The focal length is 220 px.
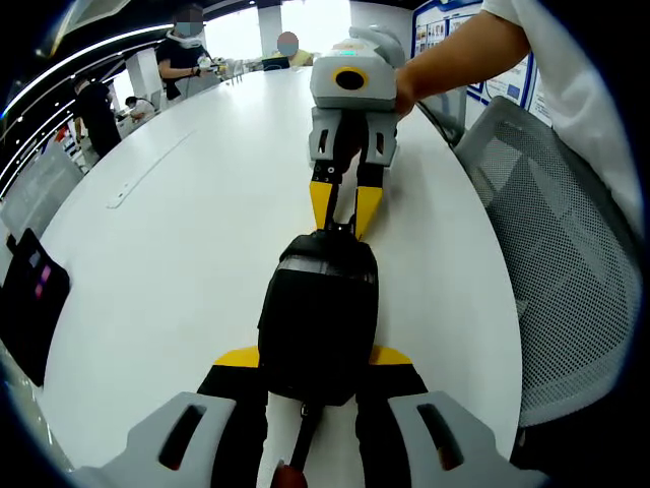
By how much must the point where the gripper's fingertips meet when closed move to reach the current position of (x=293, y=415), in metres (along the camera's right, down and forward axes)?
(-0.022, 0.052, -0.005)

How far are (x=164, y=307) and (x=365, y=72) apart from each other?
26.4 centimetres

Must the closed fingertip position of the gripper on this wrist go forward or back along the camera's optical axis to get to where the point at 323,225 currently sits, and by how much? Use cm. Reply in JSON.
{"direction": "forward", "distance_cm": 7.8}

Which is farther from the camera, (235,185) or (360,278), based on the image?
(235,185)

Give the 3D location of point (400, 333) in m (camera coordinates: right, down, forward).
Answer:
(0.062, 0.067, 0.150)

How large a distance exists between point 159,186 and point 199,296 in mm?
250

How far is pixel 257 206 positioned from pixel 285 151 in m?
0.13

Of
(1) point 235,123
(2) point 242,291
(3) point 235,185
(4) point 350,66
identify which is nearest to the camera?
(4) point 350,66

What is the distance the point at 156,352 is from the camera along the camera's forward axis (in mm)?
133

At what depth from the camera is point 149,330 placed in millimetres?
144

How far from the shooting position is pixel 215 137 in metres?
0.38

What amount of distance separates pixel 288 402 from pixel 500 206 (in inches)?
13.35

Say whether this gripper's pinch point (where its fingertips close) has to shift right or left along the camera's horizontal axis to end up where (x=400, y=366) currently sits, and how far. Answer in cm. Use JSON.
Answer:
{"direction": "right", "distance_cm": 3.2}

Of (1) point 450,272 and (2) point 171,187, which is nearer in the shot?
(1) point 450,272

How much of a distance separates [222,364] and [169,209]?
0.26 m

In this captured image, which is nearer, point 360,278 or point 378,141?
point 360,278

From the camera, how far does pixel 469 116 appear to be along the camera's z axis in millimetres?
1192

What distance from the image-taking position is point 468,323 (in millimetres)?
149

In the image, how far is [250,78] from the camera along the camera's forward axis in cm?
104.0

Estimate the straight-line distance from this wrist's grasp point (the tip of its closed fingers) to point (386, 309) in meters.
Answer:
0.07

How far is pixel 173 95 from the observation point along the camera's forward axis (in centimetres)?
93.2

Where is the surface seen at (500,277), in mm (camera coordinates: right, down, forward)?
(199, 32, 175)

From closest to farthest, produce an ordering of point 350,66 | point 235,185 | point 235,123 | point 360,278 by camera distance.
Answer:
point 360,278 < point 350,66 < point 235,185 < point 235,123

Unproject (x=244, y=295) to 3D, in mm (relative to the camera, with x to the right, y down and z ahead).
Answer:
(-65, 40, 173)

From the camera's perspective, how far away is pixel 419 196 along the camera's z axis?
0.810 feet

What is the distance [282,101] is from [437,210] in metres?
0.56

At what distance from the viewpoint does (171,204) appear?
250 millimetres
